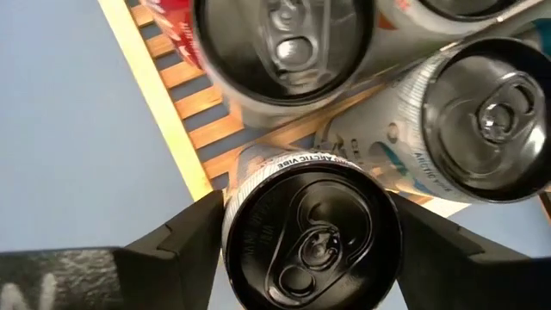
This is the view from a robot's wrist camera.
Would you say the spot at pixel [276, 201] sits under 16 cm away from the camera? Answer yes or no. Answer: Yes
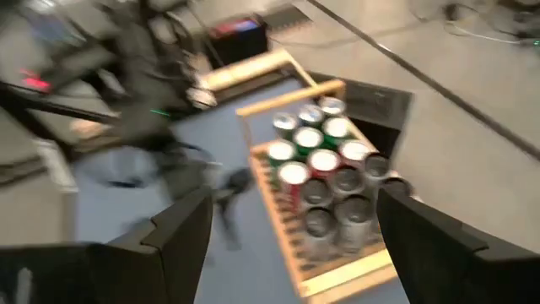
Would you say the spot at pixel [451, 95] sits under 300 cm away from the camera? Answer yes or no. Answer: Yes
